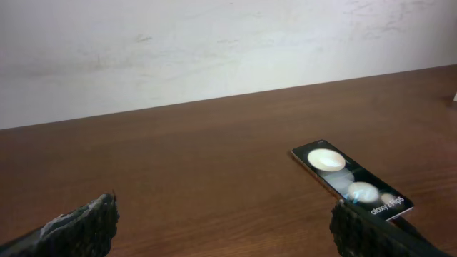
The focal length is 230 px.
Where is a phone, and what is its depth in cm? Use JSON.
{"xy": [351, 182], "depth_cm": 32.4}
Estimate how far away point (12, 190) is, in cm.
37.0
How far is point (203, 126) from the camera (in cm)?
50.3
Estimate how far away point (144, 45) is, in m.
0.532
